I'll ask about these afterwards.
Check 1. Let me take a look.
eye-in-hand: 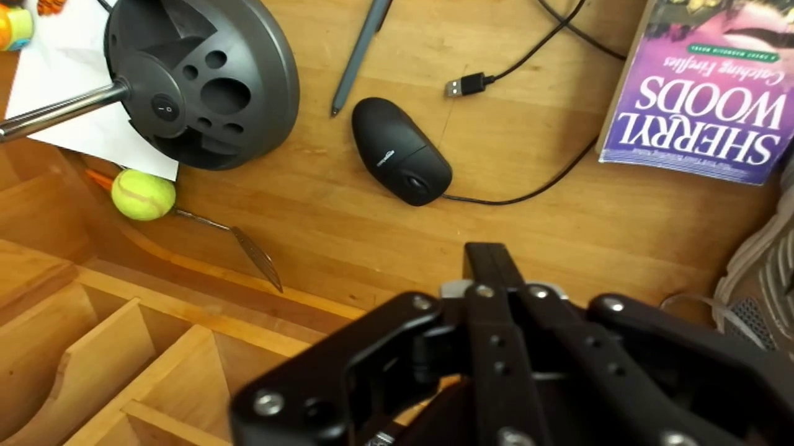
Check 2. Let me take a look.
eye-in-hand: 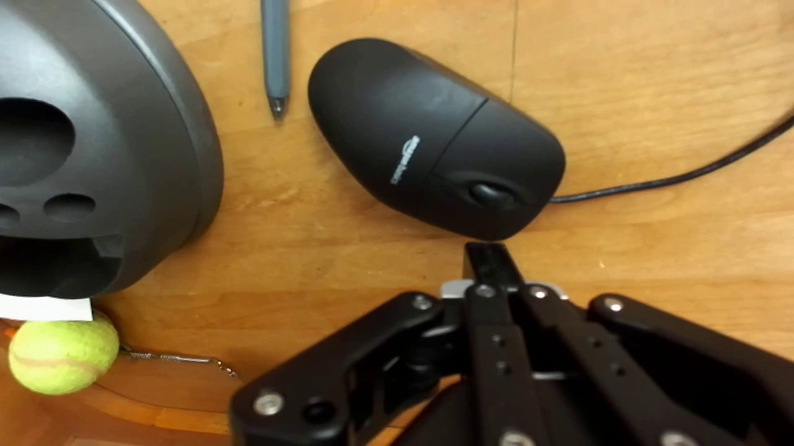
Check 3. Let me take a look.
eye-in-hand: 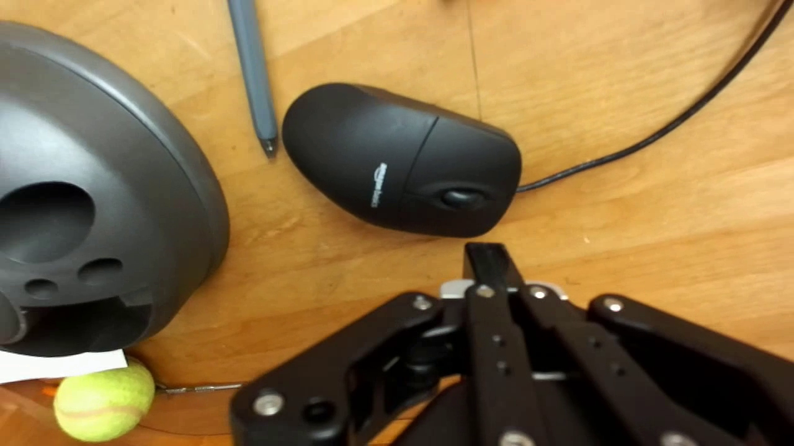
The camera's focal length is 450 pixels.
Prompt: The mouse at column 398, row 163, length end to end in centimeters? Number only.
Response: 10.5

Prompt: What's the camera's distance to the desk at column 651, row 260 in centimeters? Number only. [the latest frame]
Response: 22.5

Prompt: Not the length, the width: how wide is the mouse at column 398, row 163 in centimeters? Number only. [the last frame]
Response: 5.8

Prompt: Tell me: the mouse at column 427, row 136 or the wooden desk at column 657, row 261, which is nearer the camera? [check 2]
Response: mouse

